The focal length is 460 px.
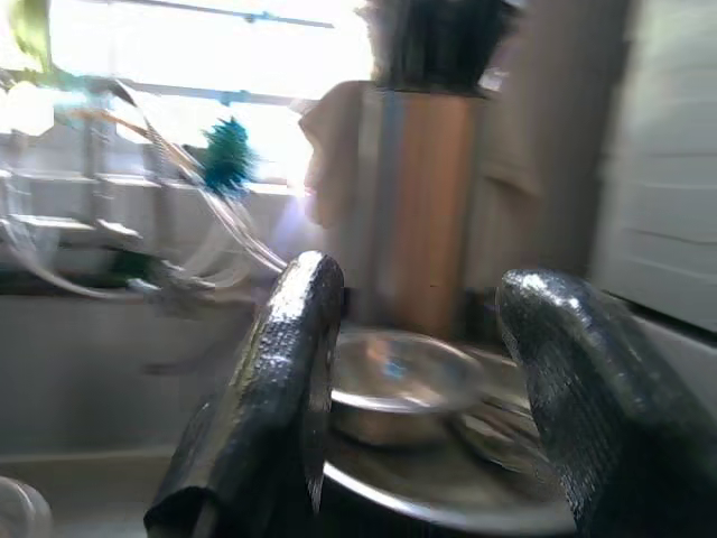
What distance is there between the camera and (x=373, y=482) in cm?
24.4

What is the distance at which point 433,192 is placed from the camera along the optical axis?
0.412 m

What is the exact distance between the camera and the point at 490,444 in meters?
0.293

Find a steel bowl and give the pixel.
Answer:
[392,380]

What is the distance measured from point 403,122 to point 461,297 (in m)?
0.171

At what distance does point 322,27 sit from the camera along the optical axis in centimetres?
63.7

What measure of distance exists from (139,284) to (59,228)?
11.1 cm

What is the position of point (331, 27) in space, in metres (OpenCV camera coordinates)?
(-0.041, -0.334, 0.642)

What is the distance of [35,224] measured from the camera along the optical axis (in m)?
0.524

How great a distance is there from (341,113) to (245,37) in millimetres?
225

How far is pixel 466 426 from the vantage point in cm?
30.5

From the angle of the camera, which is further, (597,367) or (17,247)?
(17,247)

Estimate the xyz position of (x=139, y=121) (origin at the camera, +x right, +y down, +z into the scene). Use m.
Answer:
(-0.267, -0.170, 0.546)

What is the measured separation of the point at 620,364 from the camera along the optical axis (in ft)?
0.202

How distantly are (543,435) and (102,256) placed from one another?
61.4cm

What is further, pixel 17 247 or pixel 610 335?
pixel 17 247

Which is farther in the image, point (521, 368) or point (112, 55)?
point (112, 55)

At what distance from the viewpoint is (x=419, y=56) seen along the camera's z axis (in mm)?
460
